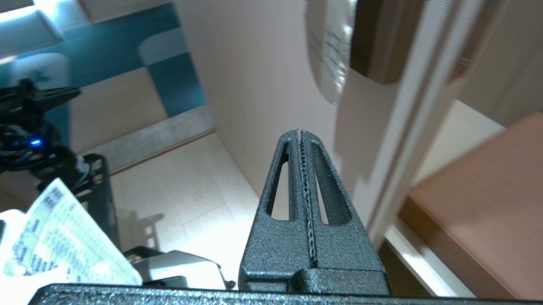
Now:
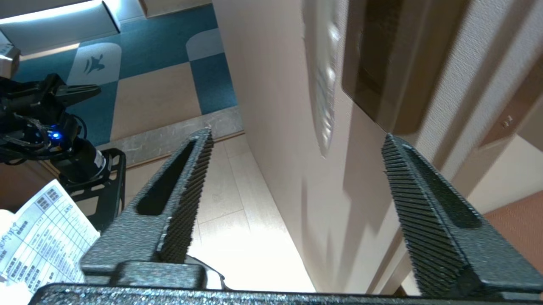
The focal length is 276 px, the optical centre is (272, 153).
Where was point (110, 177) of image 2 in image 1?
[95, 181]
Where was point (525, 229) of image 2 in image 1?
[477, 172]
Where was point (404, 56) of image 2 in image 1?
[390, 17]
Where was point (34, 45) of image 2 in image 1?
out of view
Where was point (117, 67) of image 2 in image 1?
[66, 78]
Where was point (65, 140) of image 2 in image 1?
[45, 147]
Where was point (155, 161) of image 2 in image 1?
[127, 169]
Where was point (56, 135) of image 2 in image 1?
[36, 142]
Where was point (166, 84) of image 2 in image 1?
[125, 90]
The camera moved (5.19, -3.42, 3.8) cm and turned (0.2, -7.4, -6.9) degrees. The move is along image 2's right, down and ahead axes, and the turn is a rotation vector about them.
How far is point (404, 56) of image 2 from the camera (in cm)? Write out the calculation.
In image 1: (390, 17)
Lens distortion: small
With the camera's turn undone = (390, 17) rotated by (-0.2, 7.4, 6.9) degrees = (452, 27)
Shift in x = 452 − 404 = 48 px
Pixels from centre = 452 − 272 = 180 px
Depth = (focal length × move right − pixels from centre × move ahead) / shift = (276 × 5.19 − 180 × 3.8) / 48 = (1432.44 − 684) / 48 = 748.44 / 48 = 15.6 cm
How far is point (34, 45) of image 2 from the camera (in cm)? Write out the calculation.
In image 1: out of view, so can't triangulate
Depth by eye ≈ 264.8 cm
